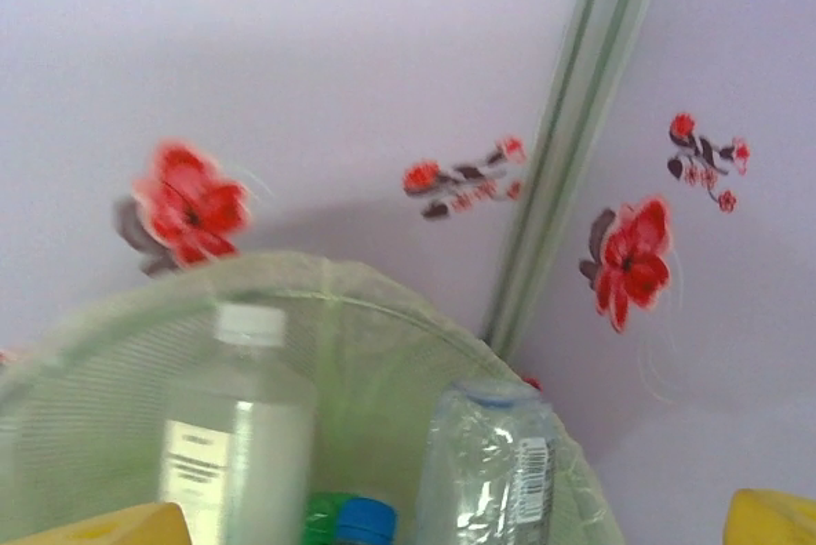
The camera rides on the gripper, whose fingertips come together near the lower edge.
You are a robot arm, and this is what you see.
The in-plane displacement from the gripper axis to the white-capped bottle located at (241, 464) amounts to 0.089 meters to the left and 0.083 meters down.
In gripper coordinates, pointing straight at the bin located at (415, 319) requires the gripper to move down.
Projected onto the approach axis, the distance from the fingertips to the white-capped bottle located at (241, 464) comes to 0.112 meters.
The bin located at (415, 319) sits 0.175 meters from the gripper's fingertips.
